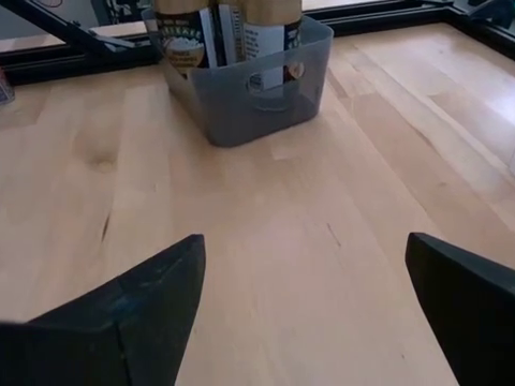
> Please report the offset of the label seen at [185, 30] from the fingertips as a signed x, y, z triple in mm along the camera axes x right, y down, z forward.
-95, -175, 225
